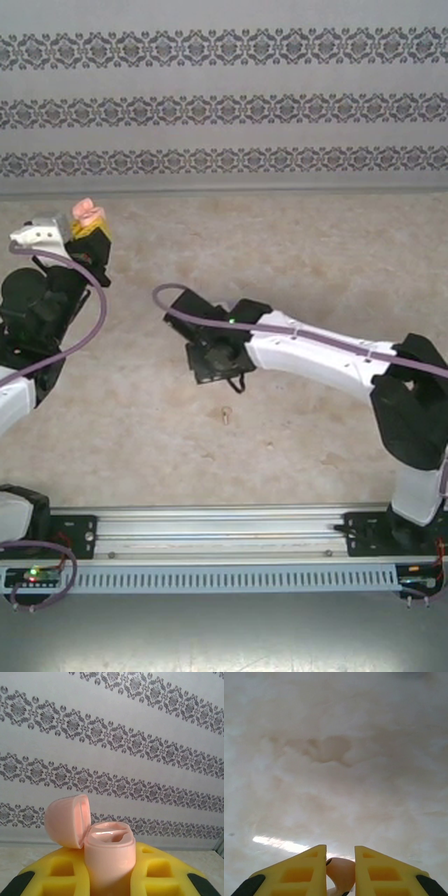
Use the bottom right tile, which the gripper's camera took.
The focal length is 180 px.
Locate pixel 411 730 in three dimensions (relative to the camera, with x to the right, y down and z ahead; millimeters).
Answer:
(66, -47, 160)

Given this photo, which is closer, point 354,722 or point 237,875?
point 354,722

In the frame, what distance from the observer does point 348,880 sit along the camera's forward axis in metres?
0.089

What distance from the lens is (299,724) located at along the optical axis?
0.167m

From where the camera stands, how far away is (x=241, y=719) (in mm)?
171

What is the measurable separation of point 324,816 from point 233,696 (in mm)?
138

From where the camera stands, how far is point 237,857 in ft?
0.601

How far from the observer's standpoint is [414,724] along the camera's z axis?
15.9 cm

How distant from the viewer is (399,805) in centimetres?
16.6

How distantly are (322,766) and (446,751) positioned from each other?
0.111 meters

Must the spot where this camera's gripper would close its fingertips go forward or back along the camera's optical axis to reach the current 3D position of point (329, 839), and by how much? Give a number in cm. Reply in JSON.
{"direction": "forward", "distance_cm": 8.2}

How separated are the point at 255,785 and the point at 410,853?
16.0 cm

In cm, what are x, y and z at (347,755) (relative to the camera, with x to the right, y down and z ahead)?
(1.0, -2.6, 16.6)

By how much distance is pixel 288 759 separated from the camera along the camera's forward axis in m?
0.171

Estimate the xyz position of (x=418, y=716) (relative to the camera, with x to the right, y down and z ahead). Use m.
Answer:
(0.073, -0.059, 0.158)

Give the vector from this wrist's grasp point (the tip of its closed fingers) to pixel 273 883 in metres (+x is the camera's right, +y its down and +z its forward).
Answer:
(-0.023, -0.004, -0.033)

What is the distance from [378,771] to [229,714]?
147 mm

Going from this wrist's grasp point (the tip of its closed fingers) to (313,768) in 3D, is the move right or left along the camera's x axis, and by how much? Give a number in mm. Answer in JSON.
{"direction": "left", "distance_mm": 23}

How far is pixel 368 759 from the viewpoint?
165mm

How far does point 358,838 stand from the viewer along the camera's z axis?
17.2cm

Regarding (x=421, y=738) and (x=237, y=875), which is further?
(x=237, y=875)

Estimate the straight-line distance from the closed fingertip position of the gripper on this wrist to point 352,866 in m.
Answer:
0.008

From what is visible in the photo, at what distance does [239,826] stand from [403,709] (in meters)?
0.188

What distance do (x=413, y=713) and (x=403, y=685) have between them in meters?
0.025

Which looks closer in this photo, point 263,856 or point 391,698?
point 391,698
